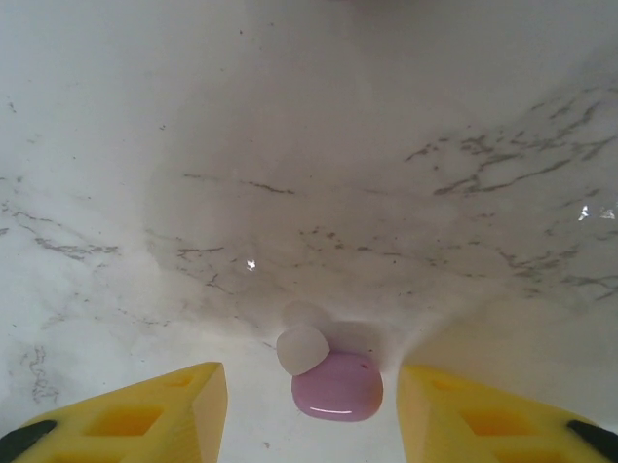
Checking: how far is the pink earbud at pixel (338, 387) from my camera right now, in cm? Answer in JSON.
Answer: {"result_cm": 8.6}
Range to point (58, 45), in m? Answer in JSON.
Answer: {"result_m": 0.077}
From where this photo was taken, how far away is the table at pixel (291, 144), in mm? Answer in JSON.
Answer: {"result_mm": 72}
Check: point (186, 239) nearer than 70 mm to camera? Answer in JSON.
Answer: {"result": false}
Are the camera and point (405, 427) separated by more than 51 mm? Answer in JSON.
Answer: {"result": true}
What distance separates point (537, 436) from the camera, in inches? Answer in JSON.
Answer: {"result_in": 2.4}
